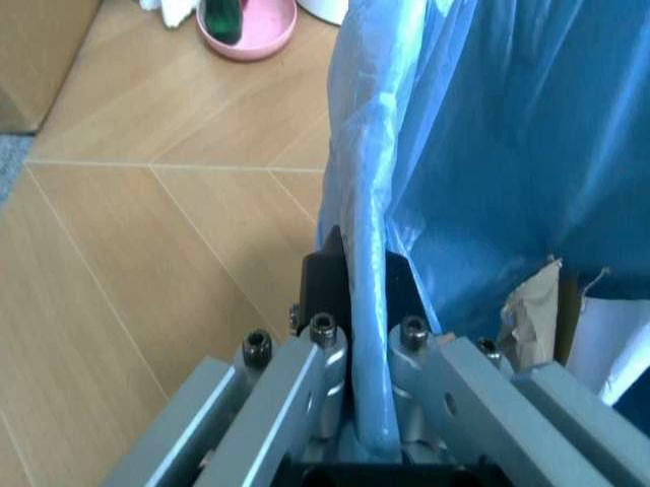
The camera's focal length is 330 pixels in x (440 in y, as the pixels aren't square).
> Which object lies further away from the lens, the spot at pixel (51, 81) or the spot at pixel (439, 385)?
It would be the spot at pixel (51, 81).
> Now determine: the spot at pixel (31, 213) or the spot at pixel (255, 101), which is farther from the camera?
The spot at pixel (255, 101), it's more distant.
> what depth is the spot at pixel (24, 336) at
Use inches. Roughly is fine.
The spot at pixel (24, 336) sits about 17 inches away.
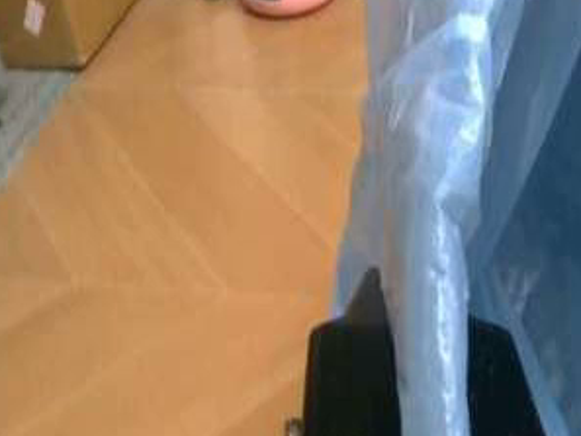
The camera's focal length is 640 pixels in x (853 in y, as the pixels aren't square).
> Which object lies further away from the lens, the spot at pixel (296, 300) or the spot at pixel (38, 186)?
It would be the spot at pixel (38, 186).
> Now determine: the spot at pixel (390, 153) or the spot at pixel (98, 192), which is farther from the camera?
The spot at pixel (98, 192), it's more distant.
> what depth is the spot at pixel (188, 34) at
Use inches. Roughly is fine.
The spot at pixel (188, 34) sits about 50 inches away.
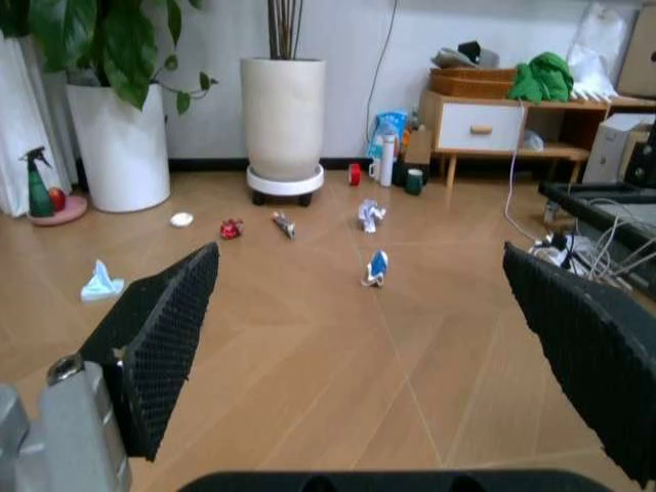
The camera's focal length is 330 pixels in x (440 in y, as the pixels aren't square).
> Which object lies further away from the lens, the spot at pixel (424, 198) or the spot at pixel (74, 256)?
It would be the spot at pixel (424, 198).
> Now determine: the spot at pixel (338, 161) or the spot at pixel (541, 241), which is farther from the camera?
The spot at pixel (338, 161), it's more distant.
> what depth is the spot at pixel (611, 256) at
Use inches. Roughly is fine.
The spot at pixel (611, 256) sits about 48 inches away.
